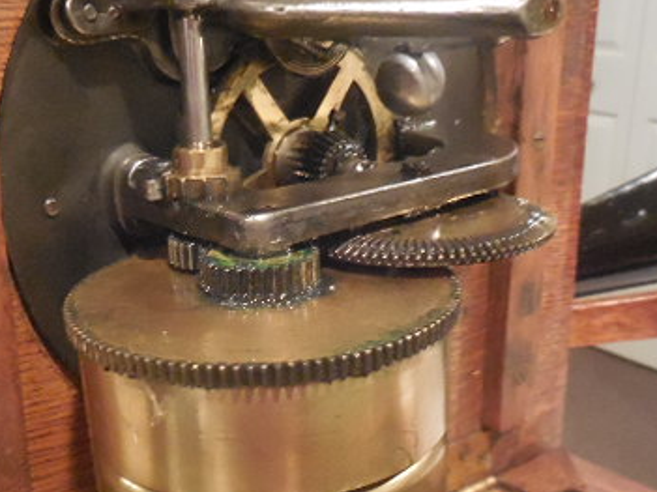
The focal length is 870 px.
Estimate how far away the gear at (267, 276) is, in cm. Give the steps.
Endpoints: (196, 278), (322, 276)
Physical span ≈ 2.9 cm
Span in the image = √((322 - 196)² + (278 - 276)²) = 126 px
Depth = focal length · physical span / span in the image = 870 · 2.9 / 126 = 20.0 cm
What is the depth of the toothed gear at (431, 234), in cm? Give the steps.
Endpoints: (338, 263), (539, 207)
Physical span ≈ 5.5 cm
Span in the image = √((539 - 338)² + (263 - 207)²) = 209 px
Depth = focal length · physical span / span in the image = 870 · 5.5 / 209 = 22.9 cm
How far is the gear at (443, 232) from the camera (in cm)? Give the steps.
Endpoints: (338, 263), (539, 206)
Physical span ≈ 5.5 cm
Span in the image = √((539 - 338)² + (263 - 206)²) = 209 px
Depth = focal length · physical span / span in the image = 870 · 5.5 / 209 = 22.9 cm
